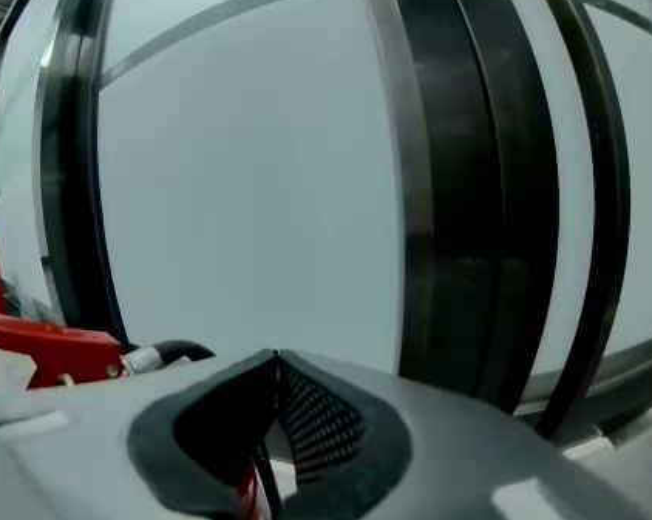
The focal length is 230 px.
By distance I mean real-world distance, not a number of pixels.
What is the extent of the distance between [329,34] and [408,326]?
1.283 feet

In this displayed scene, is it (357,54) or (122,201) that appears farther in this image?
(122,201)

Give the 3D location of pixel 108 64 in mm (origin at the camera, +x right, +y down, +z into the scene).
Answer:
(-462, -435, 270)

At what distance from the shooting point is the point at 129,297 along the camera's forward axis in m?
0.391

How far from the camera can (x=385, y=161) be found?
26.2 cm

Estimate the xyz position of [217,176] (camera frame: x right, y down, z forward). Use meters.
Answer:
(-0.155, -0.121, 0.299)

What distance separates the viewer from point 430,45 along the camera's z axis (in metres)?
0.207

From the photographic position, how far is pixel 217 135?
28.3 centimetres

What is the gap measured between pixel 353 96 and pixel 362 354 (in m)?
0.340

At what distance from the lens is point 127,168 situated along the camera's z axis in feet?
1.053

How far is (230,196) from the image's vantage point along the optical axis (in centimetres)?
30.3

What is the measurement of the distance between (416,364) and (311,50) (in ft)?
1.454

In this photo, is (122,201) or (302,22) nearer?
(302,22)

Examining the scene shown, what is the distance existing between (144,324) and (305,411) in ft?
1.609

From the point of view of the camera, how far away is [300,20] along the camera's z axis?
0.227 m

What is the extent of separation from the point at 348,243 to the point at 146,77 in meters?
0.467

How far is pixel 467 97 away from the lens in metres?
0.222

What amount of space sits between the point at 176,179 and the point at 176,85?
0.165 metres

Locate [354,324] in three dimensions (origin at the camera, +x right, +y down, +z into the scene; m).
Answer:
(0.040, 0.088, 0.319)

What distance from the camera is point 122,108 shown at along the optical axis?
29.2cm

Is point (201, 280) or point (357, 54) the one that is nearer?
point (357, 54)
